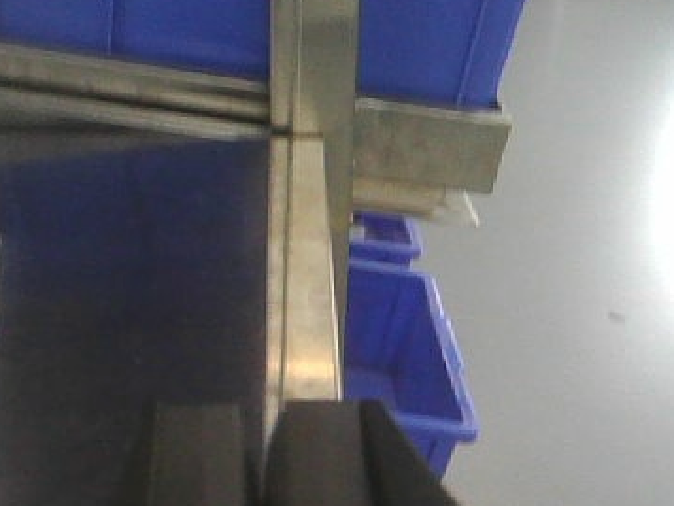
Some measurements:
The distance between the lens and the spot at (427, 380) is 4.0 ft.
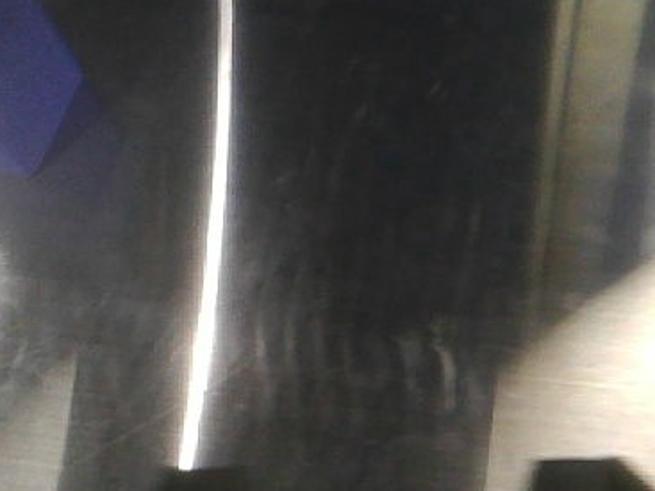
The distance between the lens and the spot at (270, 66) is 1.0 ft.
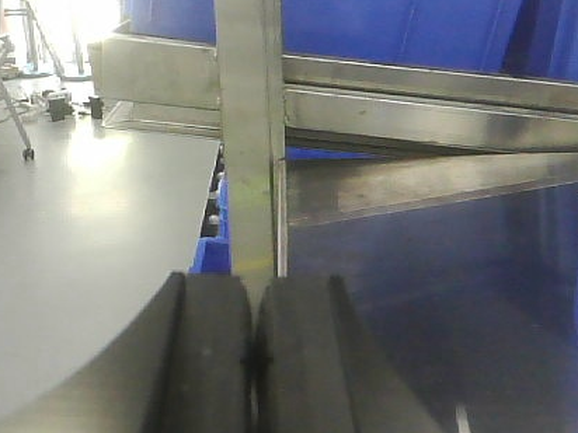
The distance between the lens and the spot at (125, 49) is 2.3 ft.
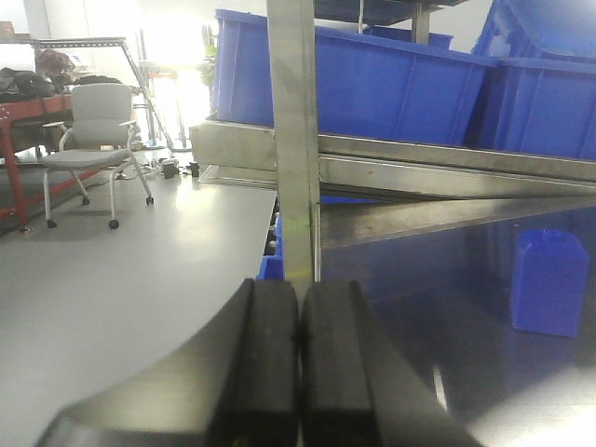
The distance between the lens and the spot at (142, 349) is 5.1 ft.
